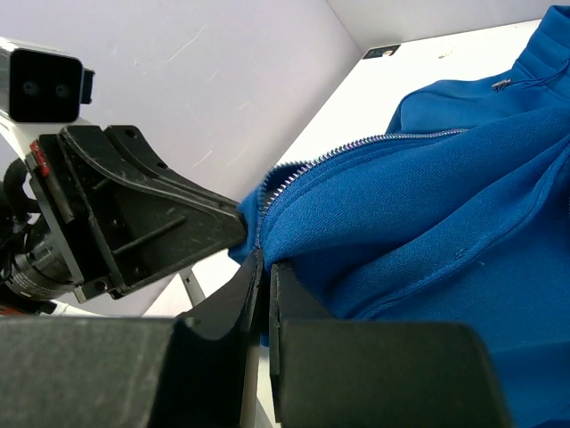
Please tell me the depth of the spot at (199, 381) as seen from the camera. Answer: roughly 5.3cm
Give the depth of the spot at (92, 143) relative to the camera. Answer: roughly 19.7cm
The spot at (437, 226) is how far from the camera? Answer: roughly 14.3cm
Given 10cm, is the spot at (32, 292) nearer the camera than that? Reply YES or NO. Answer: NO
Does the camera see the spot at (346, 126) at a greater distance than the spot at (543, 170)? Reply YES or NO. Answer: YES
